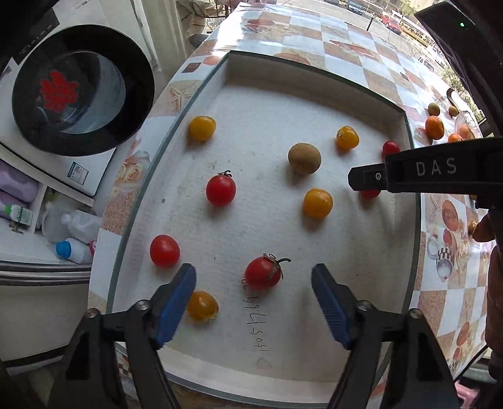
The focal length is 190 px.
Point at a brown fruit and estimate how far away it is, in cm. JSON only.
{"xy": [304, 158], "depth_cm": 13.2}
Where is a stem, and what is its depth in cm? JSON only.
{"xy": [275, 262], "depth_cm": 12.1}
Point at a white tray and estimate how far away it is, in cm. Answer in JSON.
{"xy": [314, 75], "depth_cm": 15.6}
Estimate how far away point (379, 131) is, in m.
0.170
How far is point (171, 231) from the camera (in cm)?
13.8
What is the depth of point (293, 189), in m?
0.147
